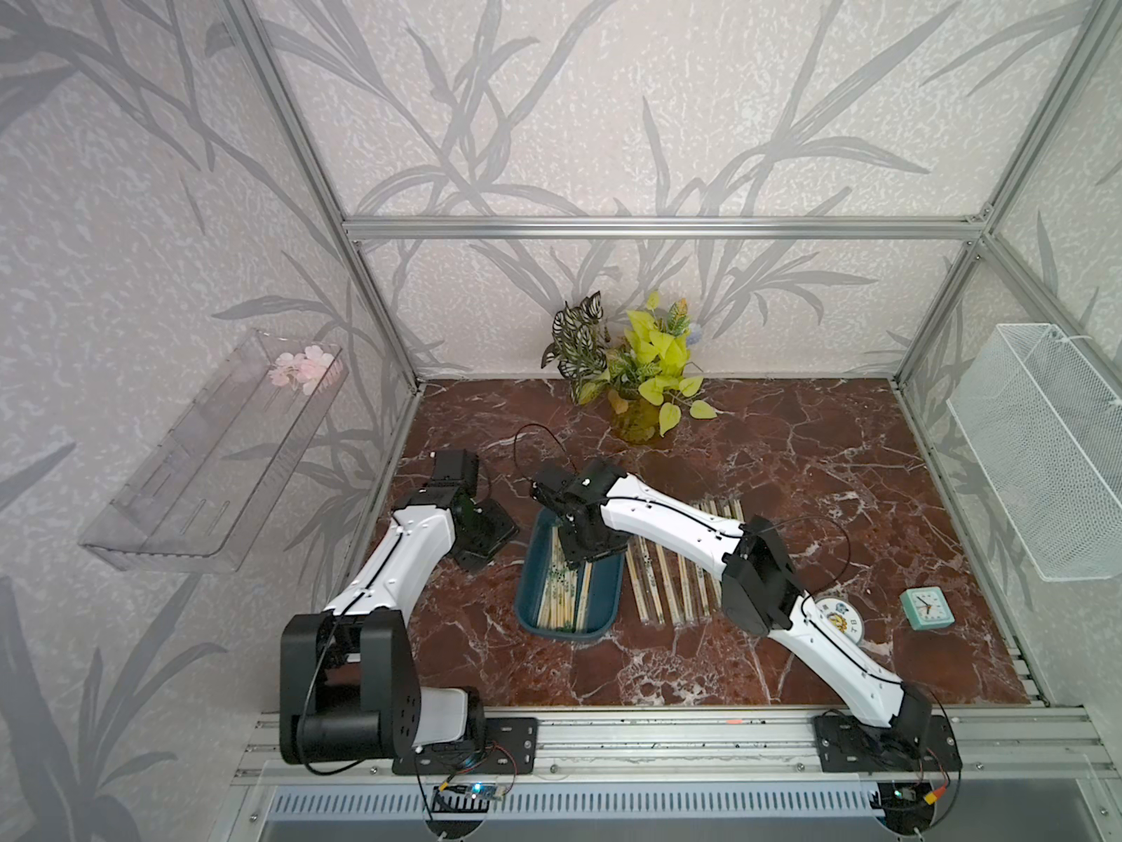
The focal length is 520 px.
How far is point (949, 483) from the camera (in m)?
1.10
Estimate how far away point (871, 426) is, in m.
1.15
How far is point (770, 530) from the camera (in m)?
0.61
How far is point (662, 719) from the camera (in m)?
0.78
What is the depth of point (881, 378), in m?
1.24
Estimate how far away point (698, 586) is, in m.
0.91
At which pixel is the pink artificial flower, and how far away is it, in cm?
(315, 371), 77.0 cm
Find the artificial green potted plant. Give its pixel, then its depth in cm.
(641, 375), 92.9 cm
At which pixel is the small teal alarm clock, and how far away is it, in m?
(926, 607), 0.862 m
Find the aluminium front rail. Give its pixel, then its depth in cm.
(766, 747), 76.2 cm
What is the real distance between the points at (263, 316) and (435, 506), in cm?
46.2
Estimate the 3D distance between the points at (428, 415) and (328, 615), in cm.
76.3
